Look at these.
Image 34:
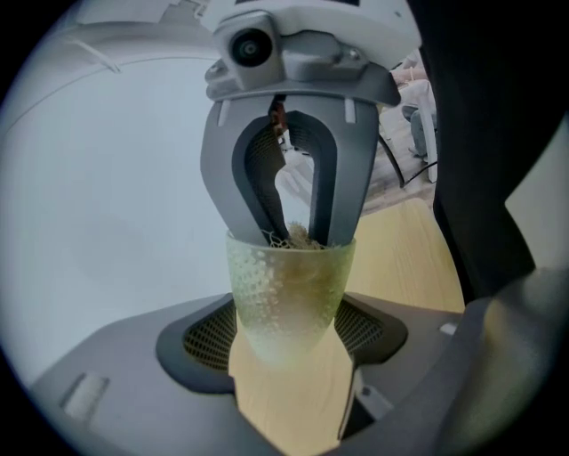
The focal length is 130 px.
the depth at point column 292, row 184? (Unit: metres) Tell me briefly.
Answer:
Point column 292, row 184 sits about 0.930 metres away.
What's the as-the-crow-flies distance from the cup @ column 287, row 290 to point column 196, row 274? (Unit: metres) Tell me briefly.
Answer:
Straight line: 0.480 metres.
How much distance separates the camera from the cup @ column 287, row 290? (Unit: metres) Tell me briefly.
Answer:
Somewhere near 0.056 metres.
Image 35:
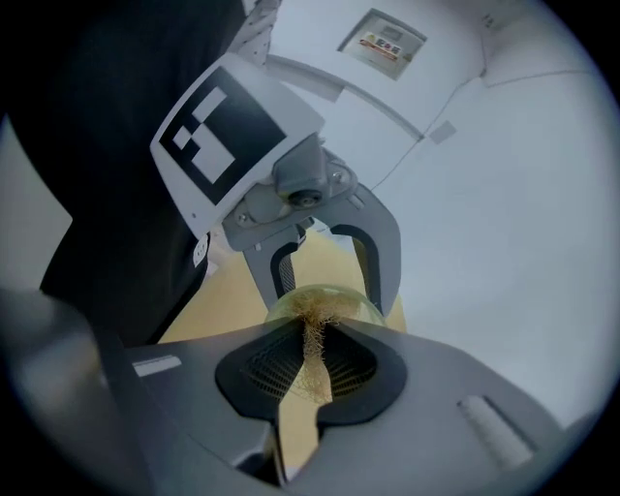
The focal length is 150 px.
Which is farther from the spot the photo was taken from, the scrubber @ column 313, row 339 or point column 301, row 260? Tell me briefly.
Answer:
Point column 301, row 260 is the farther one.
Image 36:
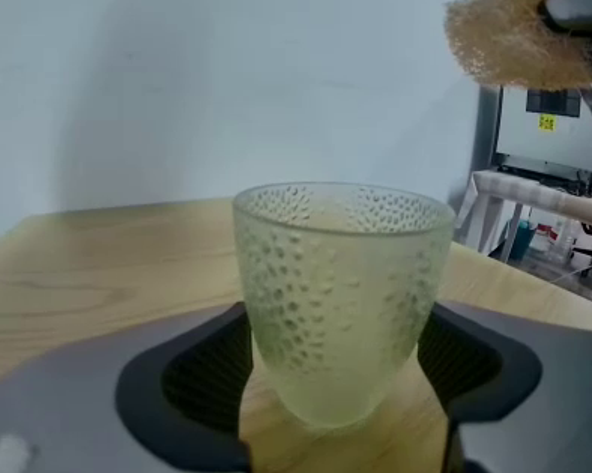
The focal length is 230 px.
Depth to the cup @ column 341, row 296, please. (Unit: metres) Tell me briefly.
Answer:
I'd say 0.055 metres.
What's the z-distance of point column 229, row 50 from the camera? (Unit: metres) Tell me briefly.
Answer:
I'd say 0.312 metres.
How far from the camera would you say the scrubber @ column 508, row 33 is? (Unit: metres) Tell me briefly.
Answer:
It's roughly 0.056 metres from the lens.
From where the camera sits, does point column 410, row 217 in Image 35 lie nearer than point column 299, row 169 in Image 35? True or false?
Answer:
false
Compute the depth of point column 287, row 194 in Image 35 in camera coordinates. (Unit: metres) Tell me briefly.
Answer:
It's about 0.082 metres away.
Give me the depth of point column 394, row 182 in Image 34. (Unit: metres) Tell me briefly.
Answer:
Around 1.086 metres.
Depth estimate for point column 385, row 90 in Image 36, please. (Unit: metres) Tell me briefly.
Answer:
0.464 metres.
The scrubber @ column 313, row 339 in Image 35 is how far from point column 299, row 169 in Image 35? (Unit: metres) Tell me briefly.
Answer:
roughly 0.099 metres
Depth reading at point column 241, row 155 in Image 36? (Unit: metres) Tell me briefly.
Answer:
Roughly 0.410 metres from the viewpoint.
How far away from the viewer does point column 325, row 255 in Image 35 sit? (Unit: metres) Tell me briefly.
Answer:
Point column 325, row 255 in Image 35 sits about 0.489 metres away.
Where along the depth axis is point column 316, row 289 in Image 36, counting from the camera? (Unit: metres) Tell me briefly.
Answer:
Roughly 0.056 metres.
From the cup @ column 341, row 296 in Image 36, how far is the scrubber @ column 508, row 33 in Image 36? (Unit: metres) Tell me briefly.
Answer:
That's roughly 0.152 metres.
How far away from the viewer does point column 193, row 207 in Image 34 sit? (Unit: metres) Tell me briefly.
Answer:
Looks like 0.463 metres.
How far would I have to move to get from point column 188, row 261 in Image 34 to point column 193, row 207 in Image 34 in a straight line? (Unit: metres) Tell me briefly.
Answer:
Best guess: 0.208 metres.
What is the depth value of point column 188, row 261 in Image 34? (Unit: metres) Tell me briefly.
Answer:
Approximately 0.397 metres.
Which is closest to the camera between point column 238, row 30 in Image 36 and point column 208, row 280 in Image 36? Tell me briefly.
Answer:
Pretty sure it's point column 208, row 280 in Image 36.
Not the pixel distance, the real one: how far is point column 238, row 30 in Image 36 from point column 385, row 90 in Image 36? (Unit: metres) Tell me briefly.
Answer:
Estimated: 0.376 metres.
